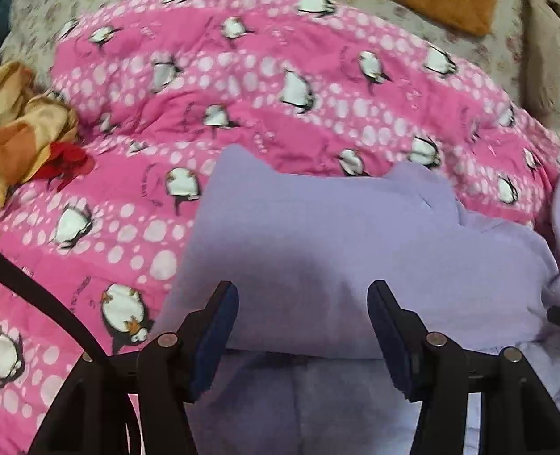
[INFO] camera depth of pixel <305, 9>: 26.0 cm
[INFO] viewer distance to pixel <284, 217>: 18.4 cm
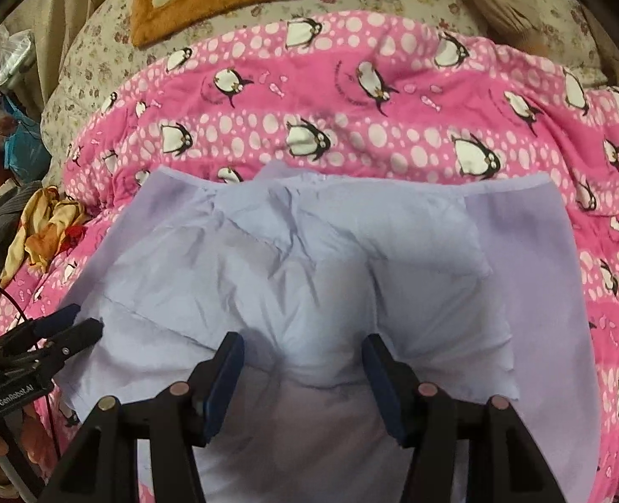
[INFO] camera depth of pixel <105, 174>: 33.5 cm
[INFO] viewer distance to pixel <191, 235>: 17.2 cm
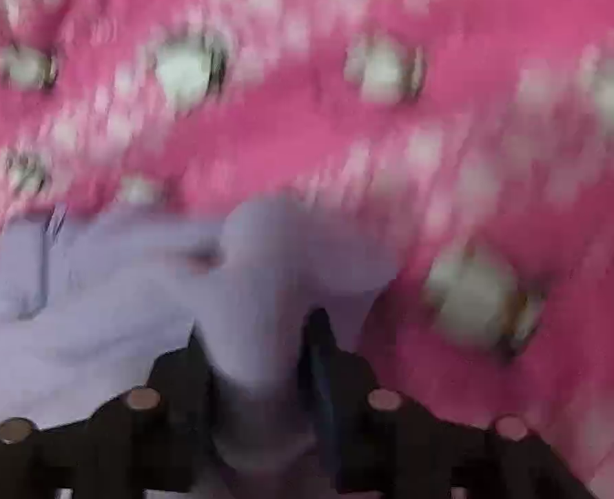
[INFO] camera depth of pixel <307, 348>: 10.3 cm
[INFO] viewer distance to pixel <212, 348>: 9.6 cm
